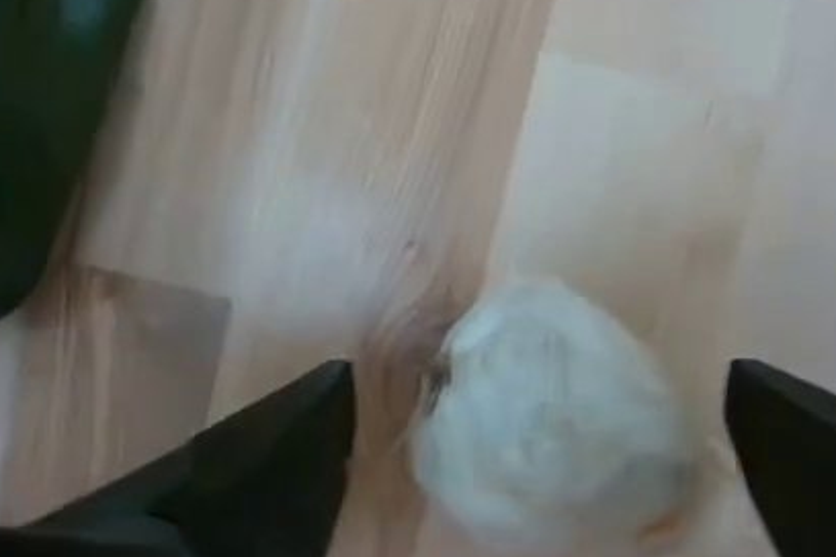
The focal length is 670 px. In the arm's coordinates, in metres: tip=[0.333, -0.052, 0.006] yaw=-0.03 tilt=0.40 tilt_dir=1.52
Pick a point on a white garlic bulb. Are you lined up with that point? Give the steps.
White garlic bulb: at (552, 447)
Spot straight below the gripper: (541, 395)
Error right in the image ≈ -0.001 m
Error up in the image ≈ -0.004 m
Image right, in the arm's axes = (cos(yaw), sin(yaw)) = (cos(-0.03), sin(-0.03)) = (1.000, -0.030)
Image up, in the arm's axes = (-sin(yaw), cos(yaw)) = (0.030, 1.000)
Move = error right × image right + error up × image up = -0.001 × (1.000, -0.030) + (-0.004) × (0.030, 1.000) = (-0.001, -0.004) m
New position = tip + move = (0.333, -0.052) + (-0.001, -0.004) = (0.332, -0.056) m
Length of the move = √((-0.001)² + (-0.004)²) = 0.004 m
Lined up (within 0.02 m)? 0.004 < 0.02, so yes
